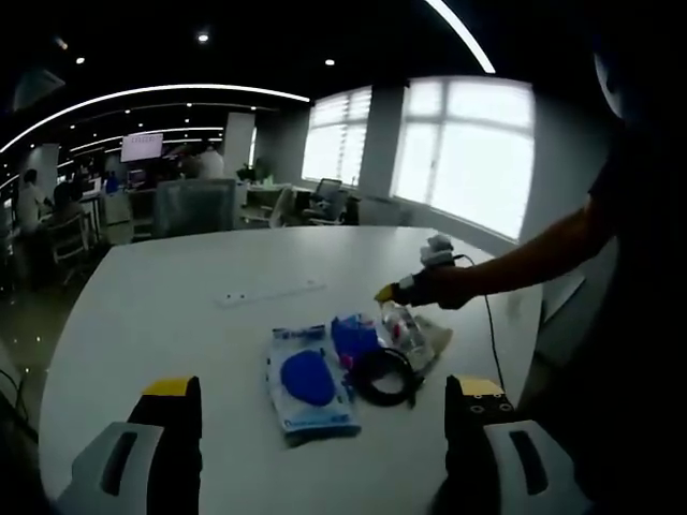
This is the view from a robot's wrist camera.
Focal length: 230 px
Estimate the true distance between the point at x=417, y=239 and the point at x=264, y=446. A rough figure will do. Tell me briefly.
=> 98 cm
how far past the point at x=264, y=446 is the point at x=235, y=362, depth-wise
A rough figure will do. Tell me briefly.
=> Roughly 12 cm farther from the camera.
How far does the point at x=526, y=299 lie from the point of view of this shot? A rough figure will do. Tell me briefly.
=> Looks like 62 cm.
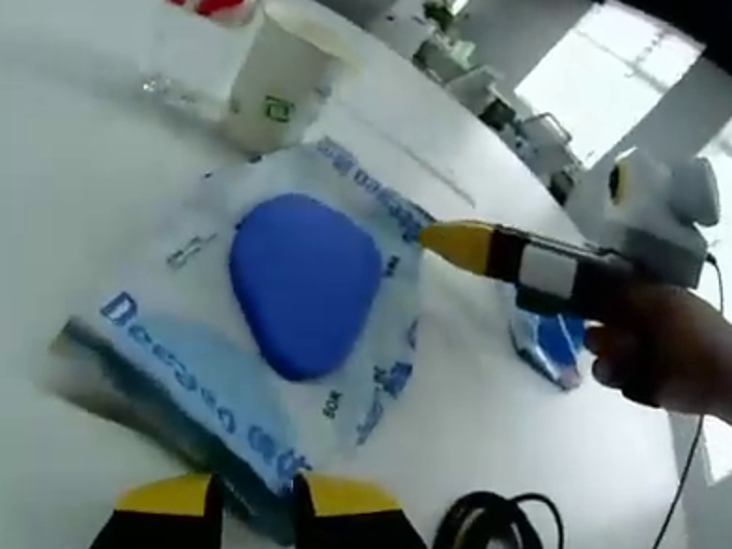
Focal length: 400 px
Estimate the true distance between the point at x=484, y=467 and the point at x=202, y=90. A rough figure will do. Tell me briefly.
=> 29 cm
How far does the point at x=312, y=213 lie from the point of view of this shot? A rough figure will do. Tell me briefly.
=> Looks like 20 cm.
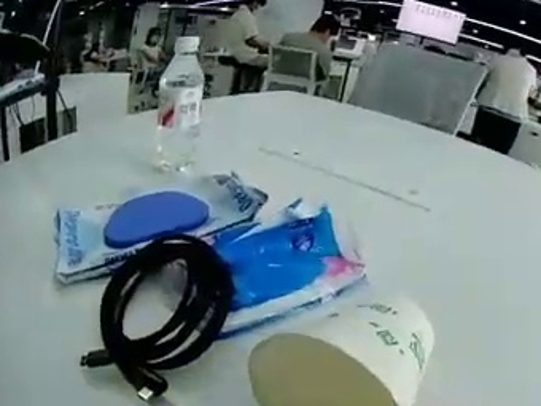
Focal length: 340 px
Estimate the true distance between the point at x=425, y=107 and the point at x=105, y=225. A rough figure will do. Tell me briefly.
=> 104 cm
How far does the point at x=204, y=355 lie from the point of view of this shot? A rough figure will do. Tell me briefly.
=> Looks like 21 cm.
